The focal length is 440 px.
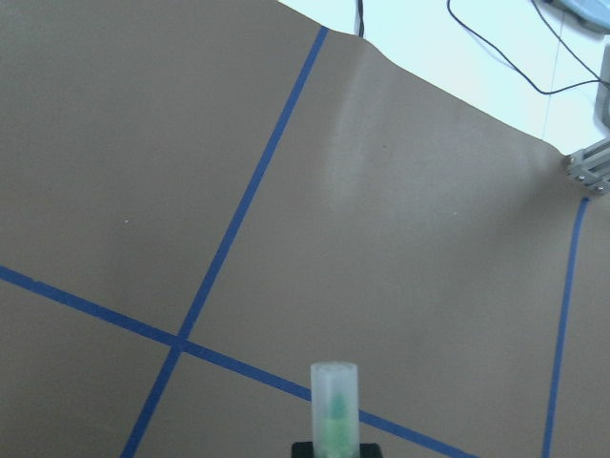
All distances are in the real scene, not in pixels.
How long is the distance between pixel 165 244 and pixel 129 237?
0.033 metres

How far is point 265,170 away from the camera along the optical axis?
0.469 metres

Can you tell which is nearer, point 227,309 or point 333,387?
point 333,387

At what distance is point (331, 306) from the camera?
0.448 m

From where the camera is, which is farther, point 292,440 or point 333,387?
point 292,440

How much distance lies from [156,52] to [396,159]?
0.950ft

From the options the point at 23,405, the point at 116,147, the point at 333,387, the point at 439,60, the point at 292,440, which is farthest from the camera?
the point at 439,60

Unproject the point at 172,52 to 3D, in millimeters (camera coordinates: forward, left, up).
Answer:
(477, 143, 193)

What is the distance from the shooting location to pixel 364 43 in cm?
54.7

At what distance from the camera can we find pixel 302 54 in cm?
52.2

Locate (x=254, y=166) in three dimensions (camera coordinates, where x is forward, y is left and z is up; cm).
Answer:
(46.7, 5.3, 6.8)

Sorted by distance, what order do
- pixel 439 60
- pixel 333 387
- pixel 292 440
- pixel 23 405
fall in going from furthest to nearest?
pixel 439 60, pixel 292 440, pixel 23 405, pixel 333 387

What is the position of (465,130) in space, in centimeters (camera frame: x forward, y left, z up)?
(56.0, -20.3, 12.7)

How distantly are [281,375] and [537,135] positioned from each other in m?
0.602

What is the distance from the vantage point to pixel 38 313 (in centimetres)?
37.6

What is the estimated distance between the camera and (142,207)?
1.390ft

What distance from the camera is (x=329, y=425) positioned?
151 millimetres

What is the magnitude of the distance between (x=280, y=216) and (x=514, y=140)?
0.336 meters

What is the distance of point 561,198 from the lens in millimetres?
572

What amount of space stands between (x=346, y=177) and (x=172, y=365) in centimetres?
26.3

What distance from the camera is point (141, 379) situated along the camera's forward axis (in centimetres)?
38.3

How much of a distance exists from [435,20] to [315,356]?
61.2cm

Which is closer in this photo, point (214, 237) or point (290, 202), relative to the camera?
point (214, 237)
